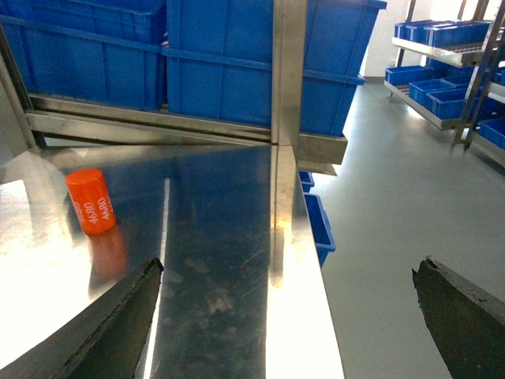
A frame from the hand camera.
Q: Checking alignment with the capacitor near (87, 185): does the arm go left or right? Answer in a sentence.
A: The answer is left.
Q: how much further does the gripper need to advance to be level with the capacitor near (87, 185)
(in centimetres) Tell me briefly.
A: 28 centimetres or so.
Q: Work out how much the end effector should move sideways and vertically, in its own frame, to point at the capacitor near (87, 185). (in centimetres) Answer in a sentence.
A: The gripper should go 24 centimetres left and 12 centimetres down.
